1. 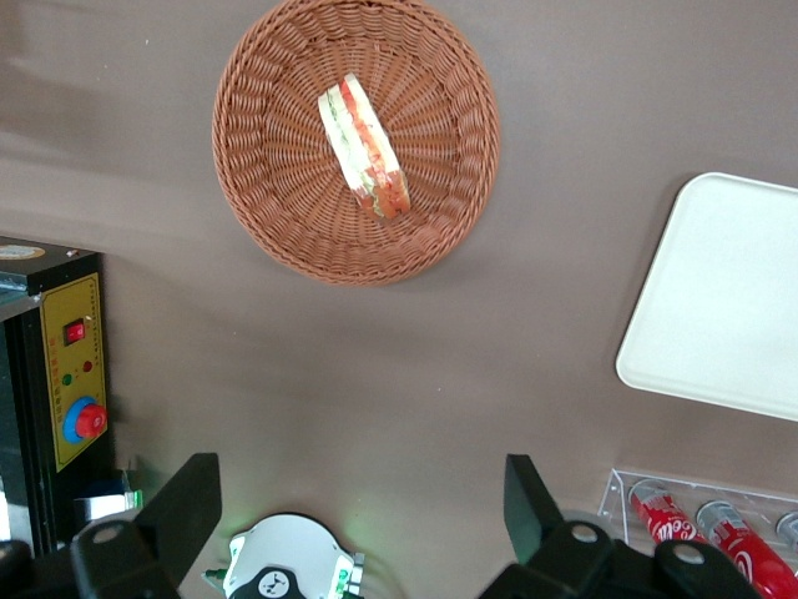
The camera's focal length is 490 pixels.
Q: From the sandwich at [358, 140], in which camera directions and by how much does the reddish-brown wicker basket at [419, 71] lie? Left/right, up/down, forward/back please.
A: Right by 5.9 centimeters, up by 8.9 centimeters and forward by 4.9 centimeters.
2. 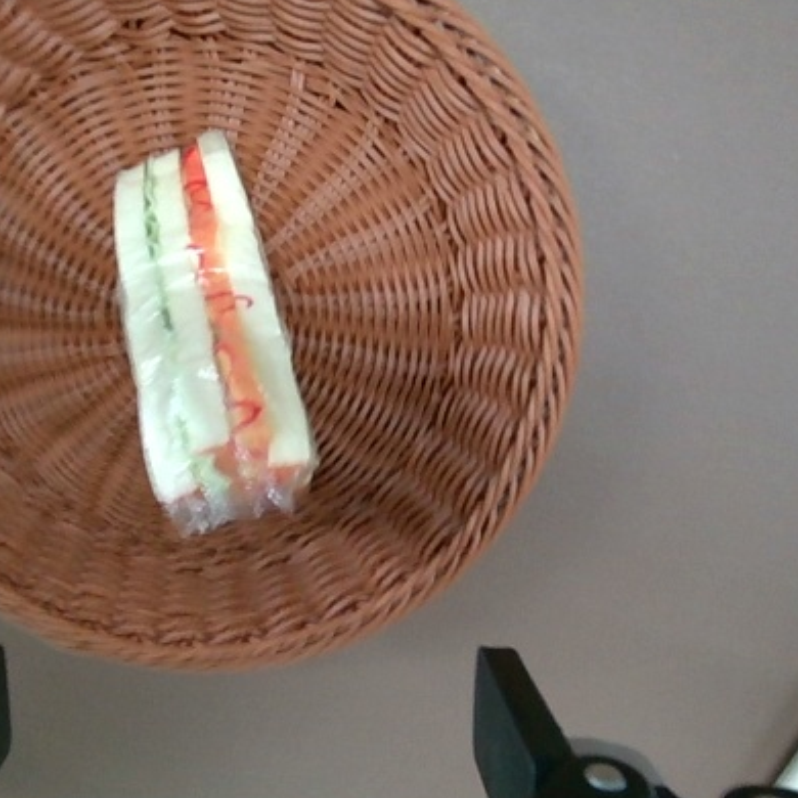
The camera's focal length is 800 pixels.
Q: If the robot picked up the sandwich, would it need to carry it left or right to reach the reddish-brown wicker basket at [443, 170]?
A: Right.
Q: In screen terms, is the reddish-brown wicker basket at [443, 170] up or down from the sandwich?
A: Up.
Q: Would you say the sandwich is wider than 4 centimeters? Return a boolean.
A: True
